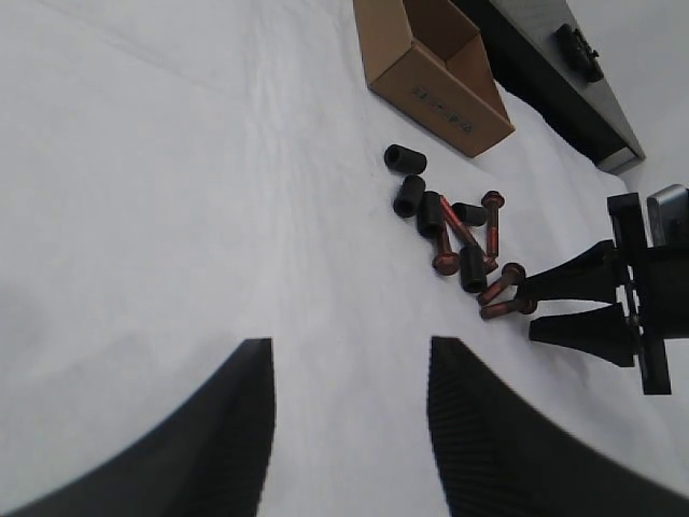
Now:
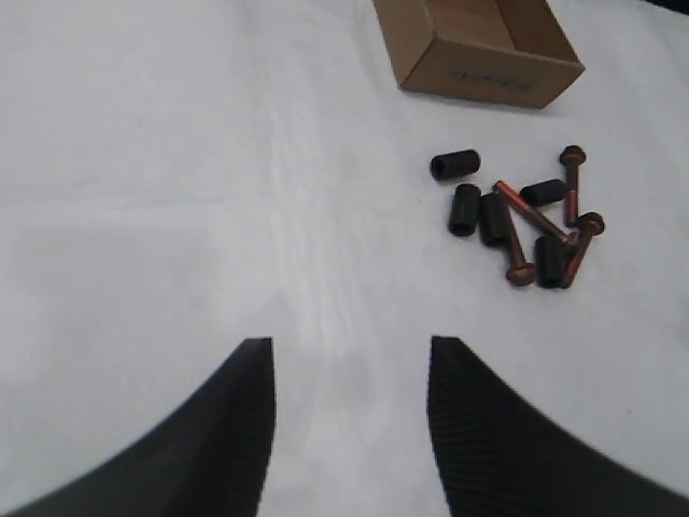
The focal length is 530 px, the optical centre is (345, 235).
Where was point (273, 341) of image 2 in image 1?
[229, 222]
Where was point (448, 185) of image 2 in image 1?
[396, 175]
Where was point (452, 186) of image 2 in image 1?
[400, 176]
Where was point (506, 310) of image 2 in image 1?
[431, 291]
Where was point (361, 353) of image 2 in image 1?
[307, 268]
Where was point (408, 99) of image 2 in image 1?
[372, 98]
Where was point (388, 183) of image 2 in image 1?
[348, 149]
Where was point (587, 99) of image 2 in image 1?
[502, 170]
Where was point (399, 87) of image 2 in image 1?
[367, 86]
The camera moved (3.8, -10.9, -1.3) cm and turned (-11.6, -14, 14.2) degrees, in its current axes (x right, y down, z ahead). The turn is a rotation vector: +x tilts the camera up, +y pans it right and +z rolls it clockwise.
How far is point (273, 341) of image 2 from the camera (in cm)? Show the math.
In image 1: (229, 222)
Lens distortion: small
With the camera's turn undone = (229, 222) rotated by (11.6, 14, -14.2) degrees = (345, 128)
Shift in y = 128 - 341 = -213 px
Pixels from centre = 128 - 235 = -107 px
Depth = (focal length * move down - pixels from centre * move ahead) / shift = (530 * (-10.9) - (-107) * (-1.3)) / (-213) = (-5777 - 139.1) / (-213) = -5916.1 / (-213) = 27.8 cm
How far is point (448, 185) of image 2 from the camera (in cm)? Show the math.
In image 1: (396, 175)
Lens distortion: small
With the camera's turn undone = (396, 175) rotated by (11.6, 14, -14.2) degrees = (505, 27)
Shift in y = 27 - 185 = -158 px
Pixels from centre = 27 - 235 = -208 px
Depth = (focal length * move down - pixels from centre * move ahead) / shift = (530 * (-10.9) - (-208) * (-1.3)) / (-158) = (-5777 - 270.4) / (-158) = -6047.4 / (-158) = 38.3 cm
